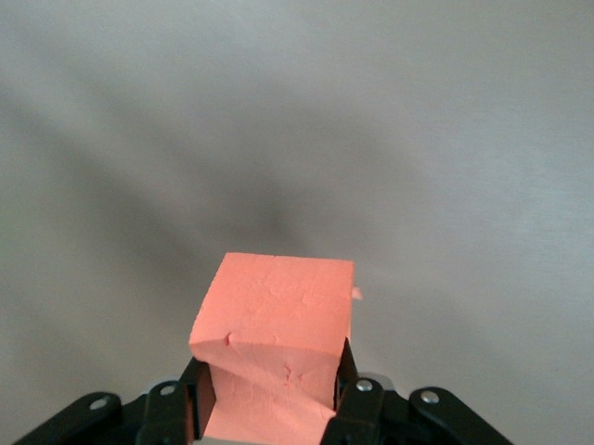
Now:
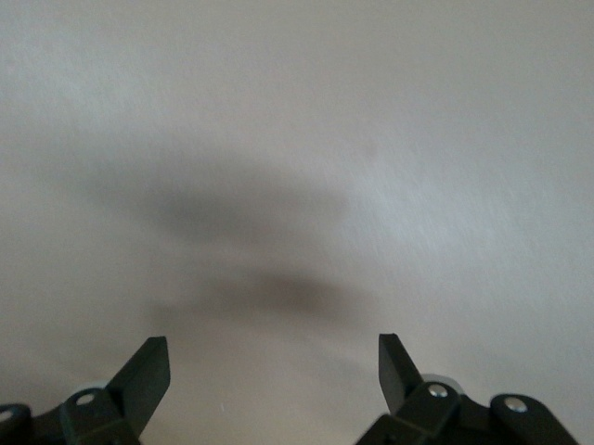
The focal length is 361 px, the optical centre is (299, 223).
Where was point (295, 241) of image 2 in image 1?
out of view
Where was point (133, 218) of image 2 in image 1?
[567, 274]
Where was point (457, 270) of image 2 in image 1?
out of view
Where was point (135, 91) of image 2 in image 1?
out of view
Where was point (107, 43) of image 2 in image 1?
out of view
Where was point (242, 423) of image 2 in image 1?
out of view
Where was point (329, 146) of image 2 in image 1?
out of view
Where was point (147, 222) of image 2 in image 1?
[580, 281]
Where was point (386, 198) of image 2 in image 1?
out of view
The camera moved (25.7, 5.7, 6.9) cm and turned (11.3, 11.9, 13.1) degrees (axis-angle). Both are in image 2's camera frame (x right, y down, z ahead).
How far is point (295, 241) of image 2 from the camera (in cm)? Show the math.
Same point in image 1: out of view, so can't triangulate
Depth ≈ 21.8 cm
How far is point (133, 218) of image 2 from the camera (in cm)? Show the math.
Same point in image 1: (567, 274)
Lens distortion: small
Corrected for the turn = (567, 274) rotated by (-11.3, -11.9, -13.1) degrees = (483, 289)
Disparity in x = 483 − 133 = 350 px
Pixels from centre = 483 − 299 = 184 px
Depth = (focal length × move right − pixels from centre × move ahead) / disparity = (361 × 25.7 − 184 × 6.9) / 350 = (9277.7 − 1269.6) / 350 = 8008.1 / 350 = 22.9 cm
